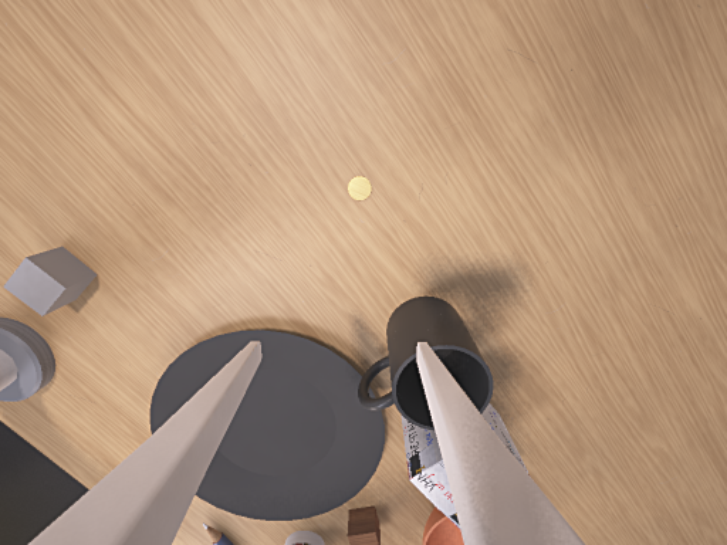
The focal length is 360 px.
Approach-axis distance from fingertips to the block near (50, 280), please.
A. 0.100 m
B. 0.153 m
B
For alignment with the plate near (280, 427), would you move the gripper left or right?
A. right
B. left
B
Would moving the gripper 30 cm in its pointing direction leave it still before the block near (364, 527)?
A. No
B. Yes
A
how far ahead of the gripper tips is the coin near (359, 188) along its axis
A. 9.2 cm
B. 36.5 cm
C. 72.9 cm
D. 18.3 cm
D
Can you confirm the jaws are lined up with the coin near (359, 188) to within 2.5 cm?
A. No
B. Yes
A
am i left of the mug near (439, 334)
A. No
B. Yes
B
